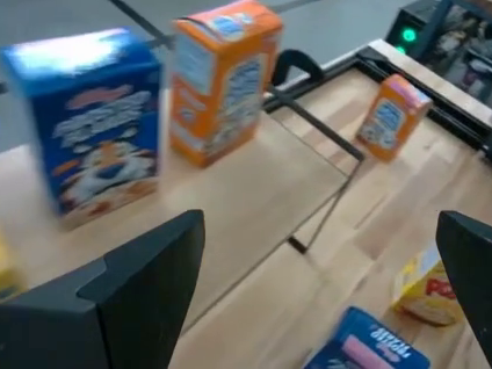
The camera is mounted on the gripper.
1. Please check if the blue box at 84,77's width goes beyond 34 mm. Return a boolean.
True
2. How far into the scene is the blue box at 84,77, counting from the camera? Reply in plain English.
The estimated depth of the blue box at 84,77 from the camera is 191 mm.
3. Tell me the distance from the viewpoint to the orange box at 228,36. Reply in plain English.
The orange box at 228,36 sits 247 mm from the camera.
